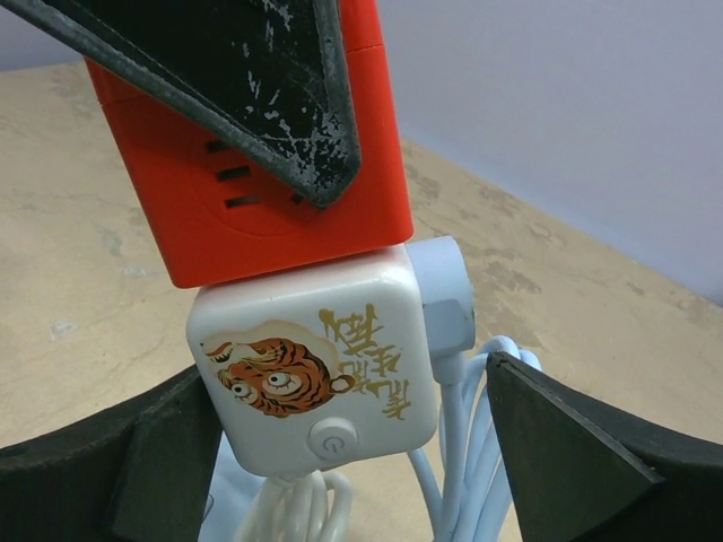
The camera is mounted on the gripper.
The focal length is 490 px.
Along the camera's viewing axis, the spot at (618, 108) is 59.6 centimeters out.
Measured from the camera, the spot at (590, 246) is 61.7 centimeters away.
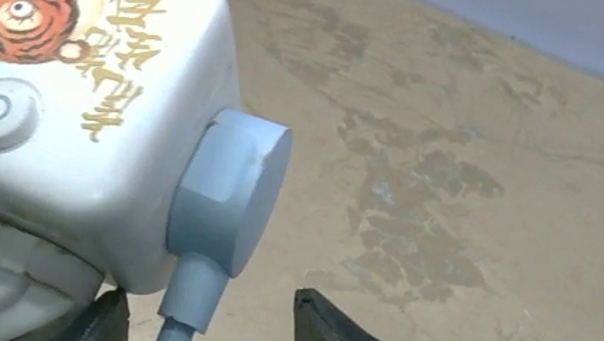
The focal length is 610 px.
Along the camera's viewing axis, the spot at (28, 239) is 11.5 centimeters out.
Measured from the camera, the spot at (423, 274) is 39.8 centimeters away.
